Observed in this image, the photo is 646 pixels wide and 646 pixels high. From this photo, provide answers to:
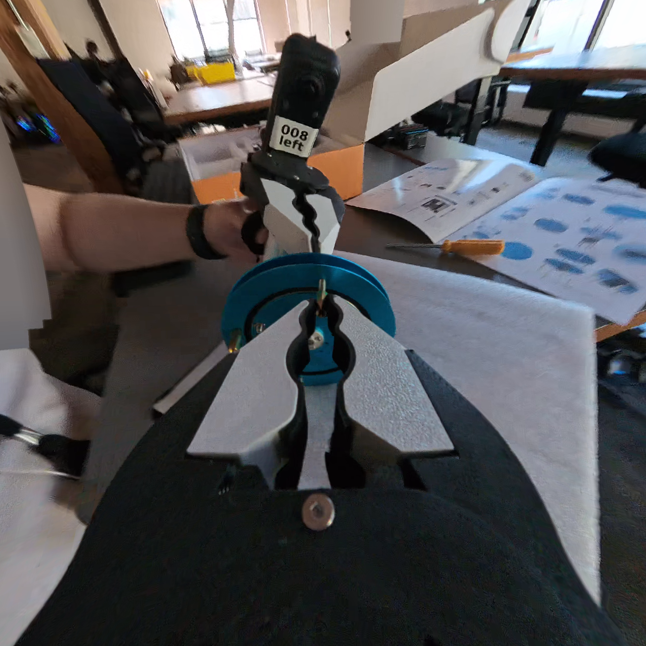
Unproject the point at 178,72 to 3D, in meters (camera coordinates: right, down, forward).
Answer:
(-1.550, -2.681, 2.901)

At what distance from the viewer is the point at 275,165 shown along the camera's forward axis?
23.5 centimetres

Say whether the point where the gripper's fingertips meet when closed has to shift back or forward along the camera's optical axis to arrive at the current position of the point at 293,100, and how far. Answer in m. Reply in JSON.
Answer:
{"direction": "forward", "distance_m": 0.065}

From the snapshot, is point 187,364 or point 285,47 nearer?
point 285,47

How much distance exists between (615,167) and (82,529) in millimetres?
1947

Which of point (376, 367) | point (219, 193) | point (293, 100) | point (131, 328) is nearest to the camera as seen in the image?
point (376, 367)

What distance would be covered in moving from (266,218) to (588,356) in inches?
11.44

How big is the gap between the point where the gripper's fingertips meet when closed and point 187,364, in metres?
0.182

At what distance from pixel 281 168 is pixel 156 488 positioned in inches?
9.59

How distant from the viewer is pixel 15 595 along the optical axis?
168mm

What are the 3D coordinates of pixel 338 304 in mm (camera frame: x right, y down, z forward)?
(7, -8, 122)

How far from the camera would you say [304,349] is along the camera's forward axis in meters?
0.106

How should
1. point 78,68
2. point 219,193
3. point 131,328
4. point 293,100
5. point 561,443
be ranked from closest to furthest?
point 561,443 → point 293,100 → point 131,328 → point 219,193 → point 78,68

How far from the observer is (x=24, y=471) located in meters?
0.195

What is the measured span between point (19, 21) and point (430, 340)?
9.517 feet

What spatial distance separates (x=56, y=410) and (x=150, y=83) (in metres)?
6.431

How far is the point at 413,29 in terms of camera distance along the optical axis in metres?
0.626

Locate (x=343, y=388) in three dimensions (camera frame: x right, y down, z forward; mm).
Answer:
(6, 20, 81)

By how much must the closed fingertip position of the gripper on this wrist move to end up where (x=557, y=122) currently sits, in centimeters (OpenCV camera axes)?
(114.6, -96.8, 117.2)

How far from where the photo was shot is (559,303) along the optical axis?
10.70 inches

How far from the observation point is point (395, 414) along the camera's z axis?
0.240ft

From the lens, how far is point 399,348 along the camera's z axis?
97 mm

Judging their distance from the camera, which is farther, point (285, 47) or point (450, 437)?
point (285, 47)

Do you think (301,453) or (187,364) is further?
(187,364)

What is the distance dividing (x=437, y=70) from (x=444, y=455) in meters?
0.598

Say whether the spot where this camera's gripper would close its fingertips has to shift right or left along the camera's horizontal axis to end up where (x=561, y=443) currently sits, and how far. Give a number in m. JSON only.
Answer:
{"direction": "right", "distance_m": 0.171}

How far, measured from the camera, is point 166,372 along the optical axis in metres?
0.262
